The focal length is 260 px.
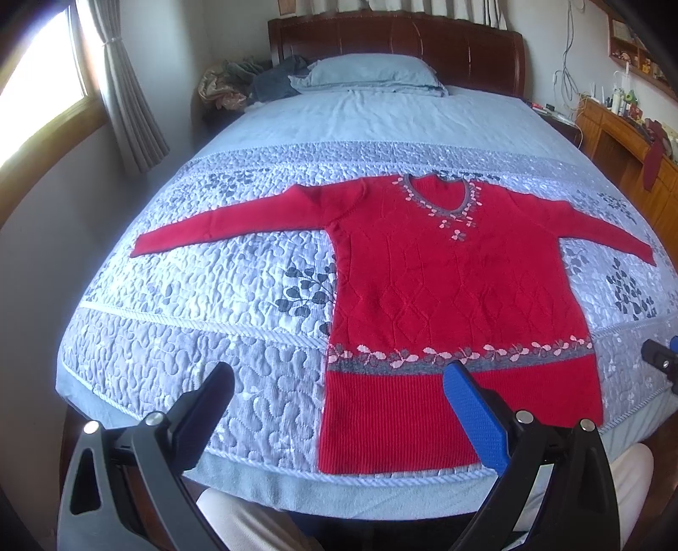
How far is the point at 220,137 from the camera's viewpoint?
87.9 cm

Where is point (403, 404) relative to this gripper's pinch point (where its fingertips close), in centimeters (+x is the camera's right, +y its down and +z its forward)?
(6.9, 8.9, 11.9)

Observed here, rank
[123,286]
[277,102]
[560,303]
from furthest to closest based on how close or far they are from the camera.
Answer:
[277,102], [123,286], [560,303]

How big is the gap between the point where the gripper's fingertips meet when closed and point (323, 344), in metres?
0.179

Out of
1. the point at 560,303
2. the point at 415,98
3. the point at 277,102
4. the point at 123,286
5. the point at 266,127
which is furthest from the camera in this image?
the point at 277,102

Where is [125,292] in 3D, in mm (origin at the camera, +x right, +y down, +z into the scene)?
(-399, 8, 365)

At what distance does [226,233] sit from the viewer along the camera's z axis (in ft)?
1.475

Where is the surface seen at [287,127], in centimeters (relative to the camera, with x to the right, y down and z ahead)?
(-18.8, -60.1, 82.2)

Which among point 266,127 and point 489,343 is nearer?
point 489,343

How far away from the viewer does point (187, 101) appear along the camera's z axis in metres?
1.187

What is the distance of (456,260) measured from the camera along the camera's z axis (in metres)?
0.375

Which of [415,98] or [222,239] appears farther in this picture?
[415,98]

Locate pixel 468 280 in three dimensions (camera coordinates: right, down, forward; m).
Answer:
(0.189, -0.012, 0.346)

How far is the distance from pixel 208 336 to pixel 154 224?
40.1cm

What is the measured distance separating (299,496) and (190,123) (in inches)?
78.12

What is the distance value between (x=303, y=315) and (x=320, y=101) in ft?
3.771

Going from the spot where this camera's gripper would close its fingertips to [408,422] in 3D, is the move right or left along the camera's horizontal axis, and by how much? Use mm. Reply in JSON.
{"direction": "right", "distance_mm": 73}

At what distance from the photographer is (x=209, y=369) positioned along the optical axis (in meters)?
0.284

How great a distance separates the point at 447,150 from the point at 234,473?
876mm

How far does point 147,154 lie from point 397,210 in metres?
1.179

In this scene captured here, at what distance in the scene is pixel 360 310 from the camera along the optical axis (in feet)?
1.078

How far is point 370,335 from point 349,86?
1374 millimetres

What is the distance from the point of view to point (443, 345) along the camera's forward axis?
0.286m

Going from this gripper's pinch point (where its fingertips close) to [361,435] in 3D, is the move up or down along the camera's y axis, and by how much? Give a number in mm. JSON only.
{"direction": "down", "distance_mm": 116}

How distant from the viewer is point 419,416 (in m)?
0.241

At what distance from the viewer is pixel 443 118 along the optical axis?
2.663ft

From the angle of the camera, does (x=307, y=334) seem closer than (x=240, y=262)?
Yes
